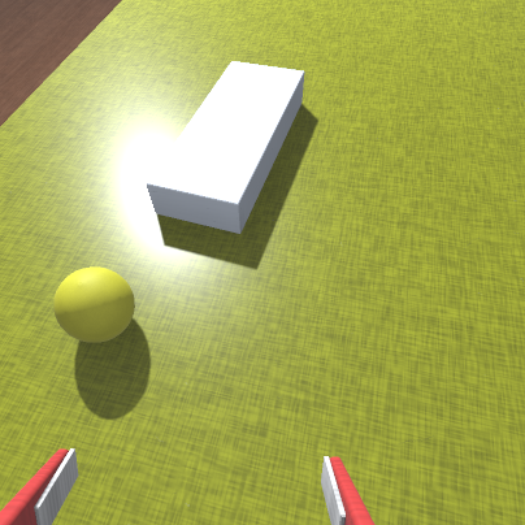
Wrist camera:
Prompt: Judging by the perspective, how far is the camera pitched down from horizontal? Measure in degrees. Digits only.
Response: 53

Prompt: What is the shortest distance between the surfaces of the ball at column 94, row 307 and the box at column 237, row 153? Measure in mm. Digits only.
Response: 92

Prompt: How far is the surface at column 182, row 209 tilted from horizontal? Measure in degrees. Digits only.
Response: 90

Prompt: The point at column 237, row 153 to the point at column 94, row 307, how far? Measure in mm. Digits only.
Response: 196

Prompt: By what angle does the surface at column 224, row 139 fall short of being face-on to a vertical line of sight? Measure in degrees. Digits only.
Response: 0

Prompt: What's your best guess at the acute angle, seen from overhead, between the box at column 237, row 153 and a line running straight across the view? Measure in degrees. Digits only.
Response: 72

